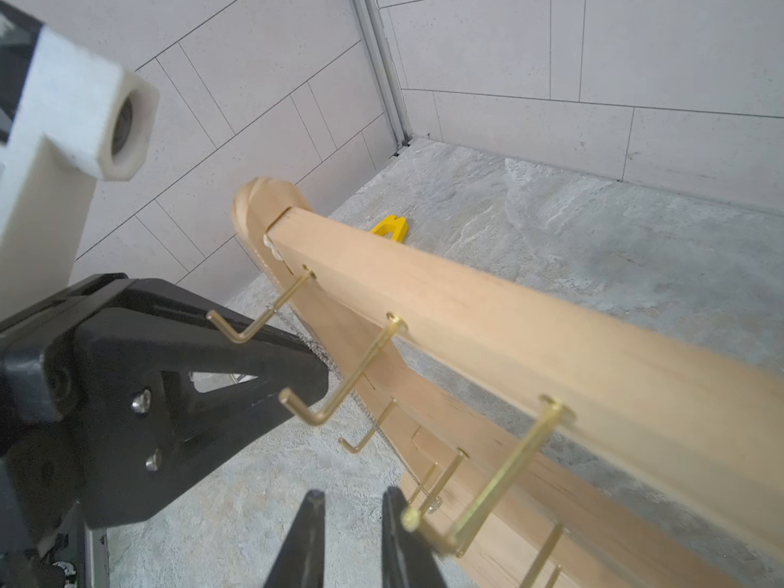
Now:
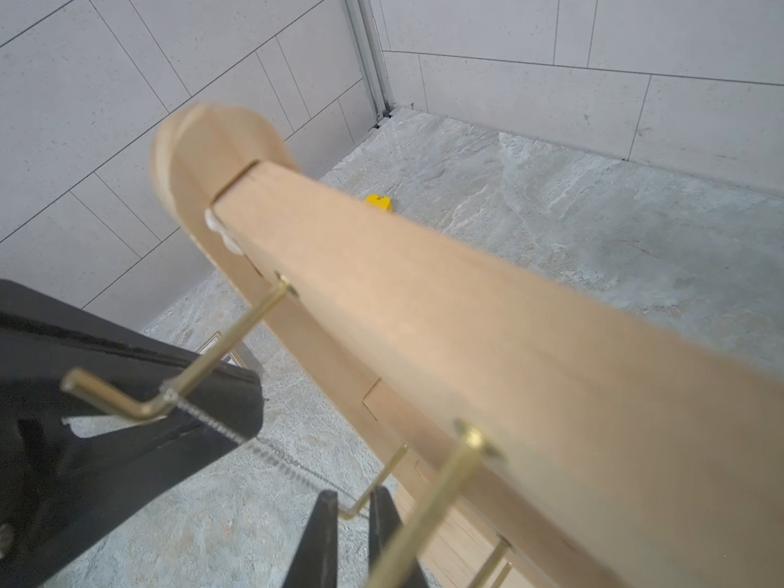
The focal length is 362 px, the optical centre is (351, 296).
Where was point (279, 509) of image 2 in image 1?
[305, 481]
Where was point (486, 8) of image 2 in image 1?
[489, 53]
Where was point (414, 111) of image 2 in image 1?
[430, 140]
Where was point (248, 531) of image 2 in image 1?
[279, 499]
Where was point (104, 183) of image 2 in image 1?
[163, 208]
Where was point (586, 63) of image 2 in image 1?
[577, 97]
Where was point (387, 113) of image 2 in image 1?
[405, 142]
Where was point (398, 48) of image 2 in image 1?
[415, 86]
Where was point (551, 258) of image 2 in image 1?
[547, 268]
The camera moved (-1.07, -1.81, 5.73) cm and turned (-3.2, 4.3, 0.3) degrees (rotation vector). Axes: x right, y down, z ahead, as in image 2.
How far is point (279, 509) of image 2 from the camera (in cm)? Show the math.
Match in image 1: (305, 481)
Lens distortion: small, but non-square pixels can throw off triangulation
Depth by eye ≈ 31.6 cm
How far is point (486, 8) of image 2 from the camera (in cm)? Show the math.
Match in image 1: (489, 53)
Lens distortion: small, but non-square pixels can throw off triangulation
Depth by eye ≈ 42.3 cm
